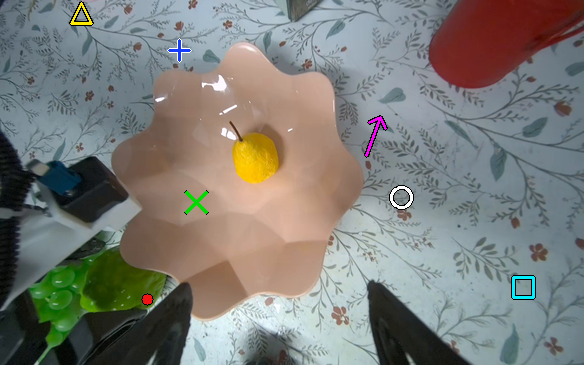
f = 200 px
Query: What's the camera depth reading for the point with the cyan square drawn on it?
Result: I'd estimate 20.3 cm.
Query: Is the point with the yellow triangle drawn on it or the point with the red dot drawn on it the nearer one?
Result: Should be the point with the red dot drawn on it.
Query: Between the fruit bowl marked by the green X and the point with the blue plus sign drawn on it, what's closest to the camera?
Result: The fruit bowl marked by the green X is nearer.
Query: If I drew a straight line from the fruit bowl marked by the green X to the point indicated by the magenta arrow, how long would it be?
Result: Approximately 24.7 cm.
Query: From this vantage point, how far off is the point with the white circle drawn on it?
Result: Looks like 23.3 cm.
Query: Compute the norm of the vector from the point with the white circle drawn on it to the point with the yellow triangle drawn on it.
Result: Just about 57.7 cm.
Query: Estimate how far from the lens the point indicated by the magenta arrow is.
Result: About 25.1 cm.
